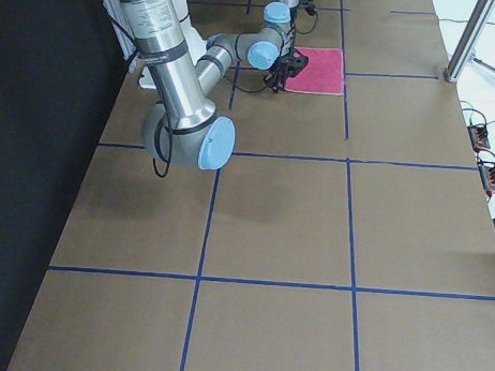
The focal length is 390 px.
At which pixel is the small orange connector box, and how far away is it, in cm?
(478, 133), 137.9 cm
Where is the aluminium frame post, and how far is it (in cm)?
(489, 10), 118.9 cm
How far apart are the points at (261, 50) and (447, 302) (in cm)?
80.8
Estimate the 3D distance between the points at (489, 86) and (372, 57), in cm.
49.4
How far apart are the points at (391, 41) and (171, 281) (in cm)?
122.2
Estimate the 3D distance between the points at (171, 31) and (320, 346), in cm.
76.1
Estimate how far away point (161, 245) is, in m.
1.07
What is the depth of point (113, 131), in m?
1.30
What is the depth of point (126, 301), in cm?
98.3
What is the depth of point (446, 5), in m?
1.89
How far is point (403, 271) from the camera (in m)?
1.03
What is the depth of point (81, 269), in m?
1.03
